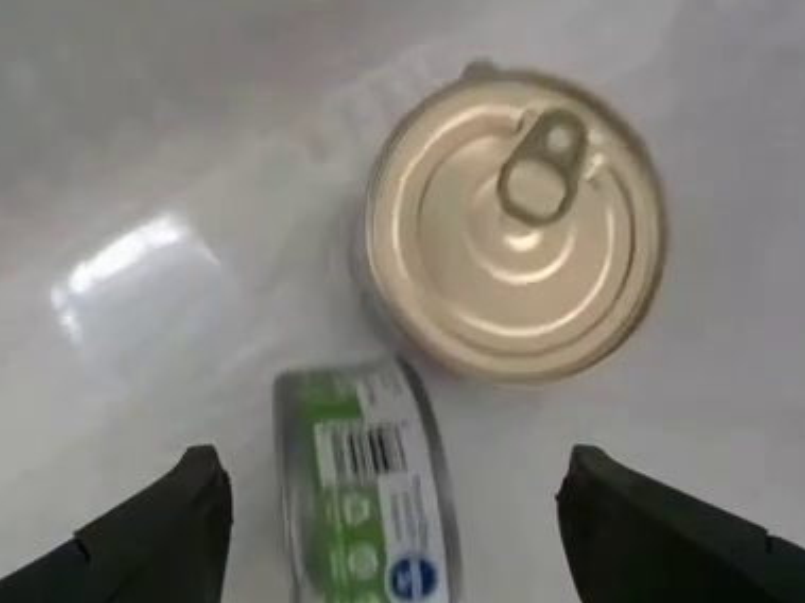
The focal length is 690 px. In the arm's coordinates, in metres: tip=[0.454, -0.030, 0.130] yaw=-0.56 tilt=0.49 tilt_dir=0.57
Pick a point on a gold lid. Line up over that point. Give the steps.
Gold lid: at (515, 207)
Spot straight below the gripper: (281, 457)
Gap right in the image ≈ 0.057 m
Gap up in the image ≈ 0.070 m
Image right, in the arm's axes = (cos(yaw), sin(yaw)) = (cos(-0.56), sin(-0.56)) = (0.847, -0.531)
Image up, in the arm's axes = (-sin(yaw), cos(yaw)) = (0.531, 0.847)
Move = gap right · image right + gap up · image up = 0.057 · (0.847, -0.531) + 0.070 · (0.531, 0.847) = (0.085, 0.029) m
Goal = tip + move = (0.454, -0.030) + (0.085, 0.029) = (0.539, -0.001) m
Length of the move = √(0.085² + 0.029²) = 0.090 m
Lined up to begin with (within 0.02 m)? 0.090 ≥ 0.02, so no
